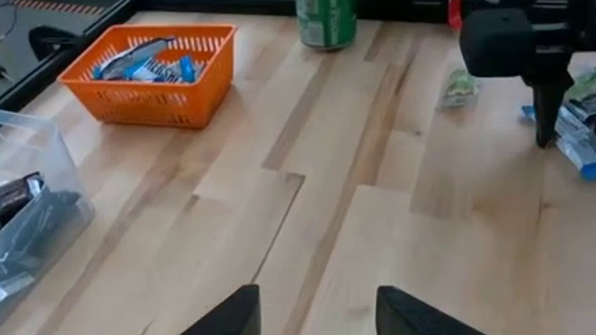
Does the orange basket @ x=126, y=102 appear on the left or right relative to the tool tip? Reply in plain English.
Looks like left.

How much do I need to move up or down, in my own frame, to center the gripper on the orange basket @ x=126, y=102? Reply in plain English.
Moving 2.5 centimetres up aligns it.

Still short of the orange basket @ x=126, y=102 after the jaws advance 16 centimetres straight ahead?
Yep

